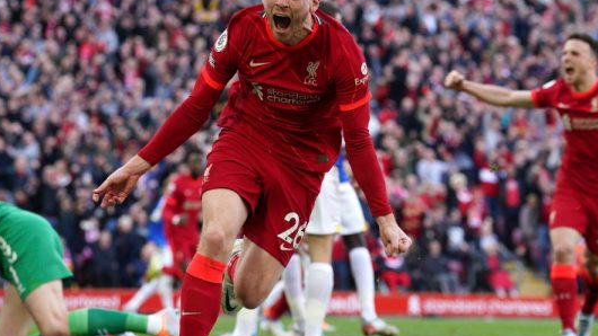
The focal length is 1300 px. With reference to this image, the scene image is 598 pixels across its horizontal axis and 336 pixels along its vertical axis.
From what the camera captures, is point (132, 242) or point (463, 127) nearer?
point (132, 242)

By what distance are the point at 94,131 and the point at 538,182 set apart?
9.51 m

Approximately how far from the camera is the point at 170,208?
16.8m

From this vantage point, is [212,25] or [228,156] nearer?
[228,156]

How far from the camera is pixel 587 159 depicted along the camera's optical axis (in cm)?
1310

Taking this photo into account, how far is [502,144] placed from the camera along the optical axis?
29.2m

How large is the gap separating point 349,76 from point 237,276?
4.77 feet

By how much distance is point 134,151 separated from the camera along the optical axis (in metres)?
24.9

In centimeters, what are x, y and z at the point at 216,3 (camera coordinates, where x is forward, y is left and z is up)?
(2993, 191, 378)

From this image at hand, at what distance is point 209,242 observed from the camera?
770 cm

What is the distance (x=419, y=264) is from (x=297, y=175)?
1776cm

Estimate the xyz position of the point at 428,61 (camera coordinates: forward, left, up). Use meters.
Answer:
(30.72, -3.03, 2.51)

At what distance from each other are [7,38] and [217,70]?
18.9 m

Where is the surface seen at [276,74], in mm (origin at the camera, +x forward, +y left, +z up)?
(8040, 136, 574)

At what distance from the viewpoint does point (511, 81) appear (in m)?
32.0

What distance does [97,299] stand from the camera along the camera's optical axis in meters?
22.6

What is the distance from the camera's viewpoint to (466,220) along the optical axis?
26.7 metres

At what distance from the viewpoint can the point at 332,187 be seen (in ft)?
43.0

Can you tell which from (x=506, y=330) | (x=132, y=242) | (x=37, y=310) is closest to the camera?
(x=37, y=310)

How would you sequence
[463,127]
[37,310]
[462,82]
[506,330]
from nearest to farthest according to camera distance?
[37,310] → [462,82] → [506,330] → [463,127]

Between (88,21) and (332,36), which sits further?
(88,21)

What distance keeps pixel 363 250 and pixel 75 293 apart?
9.39m

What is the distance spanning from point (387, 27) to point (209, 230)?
2477 cm
